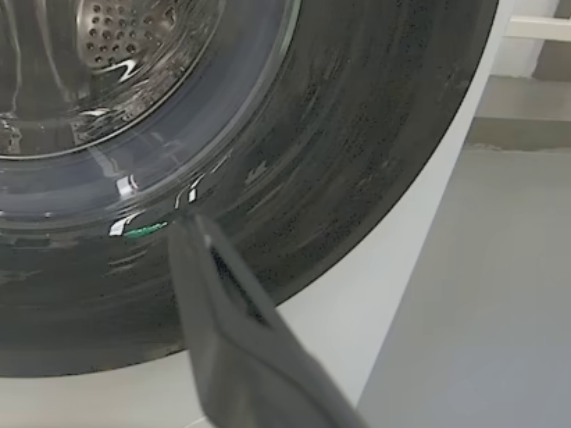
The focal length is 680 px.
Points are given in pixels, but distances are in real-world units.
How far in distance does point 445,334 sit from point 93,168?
602 millimetres

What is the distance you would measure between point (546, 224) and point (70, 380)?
2.992 feet

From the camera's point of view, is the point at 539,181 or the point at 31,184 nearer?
the point at 31,184

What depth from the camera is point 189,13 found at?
1.277 feet

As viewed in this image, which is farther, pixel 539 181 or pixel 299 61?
pixel 539 181

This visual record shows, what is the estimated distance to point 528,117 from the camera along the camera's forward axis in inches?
56.82

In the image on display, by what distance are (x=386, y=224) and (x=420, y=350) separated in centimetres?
41.5

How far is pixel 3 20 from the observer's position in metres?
0.367

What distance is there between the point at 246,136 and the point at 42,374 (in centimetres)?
19.4

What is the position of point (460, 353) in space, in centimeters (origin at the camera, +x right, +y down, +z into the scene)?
(18.5, 15.4, 90.0)

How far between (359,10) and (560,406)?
0.633 m

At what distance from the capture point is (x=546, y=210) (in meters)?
1.267

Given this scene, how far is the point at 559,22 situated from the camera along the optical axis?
1.426 m

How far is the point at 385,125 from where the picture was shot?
40.1 cm

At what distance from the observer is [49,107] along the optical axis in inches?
16.01

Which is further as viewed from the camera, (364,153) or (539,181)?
(539,181)

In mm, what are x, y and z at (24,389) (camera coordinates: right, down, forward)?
(-181, 129, 478)

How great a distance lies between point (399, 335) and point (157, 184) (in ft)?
1.765

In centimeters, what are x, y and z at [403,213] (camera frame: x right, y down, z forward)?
(7.3, -0.1, 50.2)

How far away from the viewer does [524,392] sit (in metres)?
0.873

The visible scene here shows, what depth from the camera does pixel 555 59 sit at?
1.549 m
